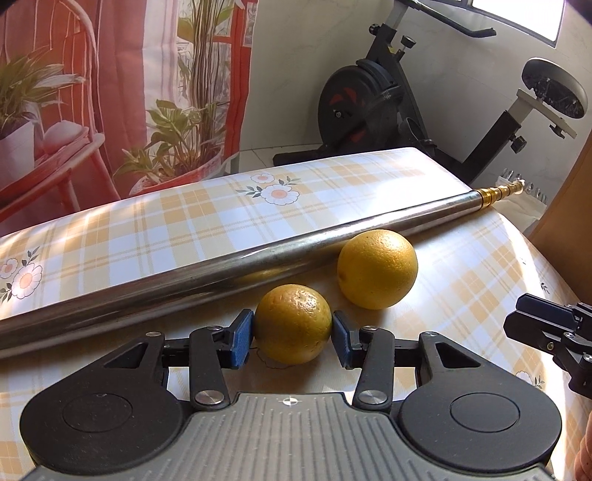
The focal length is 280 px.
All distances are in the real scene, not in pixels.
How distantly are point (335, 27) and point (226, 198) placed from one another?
4.137 ft

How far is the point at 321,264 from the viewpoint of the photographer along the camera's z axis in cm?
20.4

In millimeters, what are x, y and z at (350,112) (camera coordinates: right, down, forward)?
(249, -568, 1024)

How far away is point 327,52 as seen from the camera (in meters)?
1.071

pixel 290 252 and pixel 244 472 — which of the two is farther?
pixel 290 252

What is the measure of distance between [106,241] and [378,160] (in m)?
0.368

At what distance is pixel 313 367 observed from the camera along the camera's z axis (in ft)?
0.529

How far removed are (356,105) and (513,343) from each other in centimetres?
105.0

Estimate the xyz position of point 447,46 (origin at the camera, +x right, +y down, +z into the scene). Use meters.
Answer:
(0.651, -0.845, 0.768)

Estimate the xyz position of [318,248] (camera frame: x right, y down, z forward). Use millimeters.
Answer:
(20, -1, 196)

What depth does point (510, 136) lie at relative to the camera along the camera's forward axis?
0.532 m

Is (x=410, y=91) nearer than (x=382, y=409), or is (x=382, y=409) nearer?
(x=382, y=409)

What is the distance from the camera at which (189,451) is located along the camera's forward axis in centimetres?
4.1

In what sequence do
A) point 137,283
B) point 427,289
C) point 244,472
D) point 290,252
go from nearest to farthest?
point 244,472 → point 137,283 → point 290,252 → point 427,289

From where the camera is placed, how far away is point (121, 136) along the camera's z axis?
1.551 feet

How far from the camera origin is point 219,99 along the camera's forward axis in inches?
26.42

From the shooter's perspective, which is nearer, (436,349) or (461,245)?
(436,349)

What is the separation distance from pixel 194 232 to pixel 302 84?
1.208m

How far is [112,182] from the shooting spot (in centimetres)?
50.0

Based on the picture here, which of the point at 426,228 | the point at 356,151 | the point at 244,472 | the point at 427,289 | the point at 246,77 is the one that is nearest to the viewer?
the point at 244,472

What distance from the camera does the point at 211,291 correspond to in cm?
16.8

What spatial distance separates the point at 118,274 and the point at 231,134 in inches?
29.33

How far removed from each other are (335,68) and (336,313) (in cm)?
138.7
